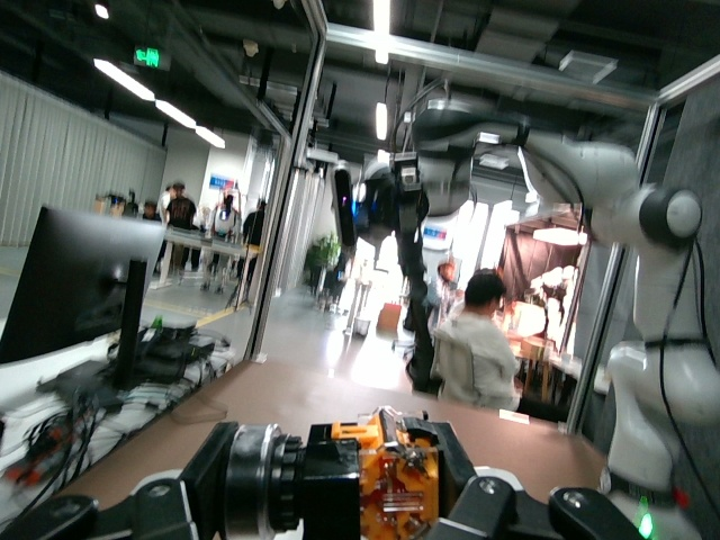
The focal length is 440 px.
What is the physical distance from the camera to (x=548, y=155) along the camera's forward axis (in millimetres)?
600

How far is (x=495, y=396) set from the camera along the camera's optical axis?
2.126 m

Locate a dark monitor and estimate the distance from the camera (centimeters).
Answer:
[78,280], 91.2 centimeters

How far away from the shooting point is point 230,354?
56.74 inches

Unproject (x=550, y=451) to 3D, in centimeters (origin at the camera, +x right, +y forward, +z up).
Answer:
(54.9, 127.6, -52.2)

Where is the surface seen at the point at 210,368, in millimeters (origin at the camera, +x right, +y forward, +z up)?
(-455, 1292, -279)

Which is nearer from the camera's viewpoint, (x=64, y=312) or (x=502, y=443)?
(x=64, y=312)

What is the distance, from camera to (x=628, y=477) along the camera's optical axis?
0.804m

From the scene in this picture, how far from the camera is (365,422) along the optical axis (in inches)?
5.73

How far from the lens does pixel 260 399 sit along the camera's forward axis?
119.7 centimetres

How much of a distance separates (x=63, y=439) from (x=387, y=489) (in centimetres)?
84.4

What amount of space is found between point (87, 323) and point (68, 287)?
123mm

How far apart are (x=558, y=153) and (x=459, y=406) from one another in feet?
3.590

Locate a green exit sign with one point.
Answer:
(146, 55)

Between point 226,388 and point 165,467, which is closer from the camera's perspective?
point 165,467

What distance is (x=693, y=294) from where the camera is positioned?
69.3 cm

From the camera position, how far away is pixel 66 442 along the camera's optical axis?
29.33 inches

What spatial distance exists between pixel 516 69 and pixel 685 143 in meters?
0.662

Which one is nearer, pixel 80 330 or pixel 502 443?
pixel 80 330
